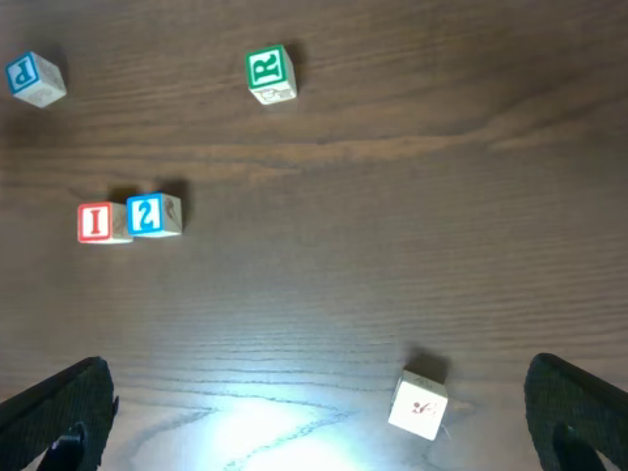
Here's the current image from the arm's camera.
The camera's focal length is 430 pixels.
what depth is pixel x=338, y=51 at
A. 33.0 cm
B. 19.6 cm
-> A
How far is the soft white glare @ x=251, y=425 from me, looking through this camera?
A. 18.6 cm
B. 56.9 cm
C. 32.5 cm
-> C
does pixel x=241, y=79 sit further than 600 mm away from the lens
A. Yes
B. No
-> B
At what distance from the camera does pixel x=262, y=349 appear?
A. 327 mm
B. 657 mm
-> A
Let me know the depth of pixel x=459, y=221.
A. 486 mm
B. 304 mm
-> B
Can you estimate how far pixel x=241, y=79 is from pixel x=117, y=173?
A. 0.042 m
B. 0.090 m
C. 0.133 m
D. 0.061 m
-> C
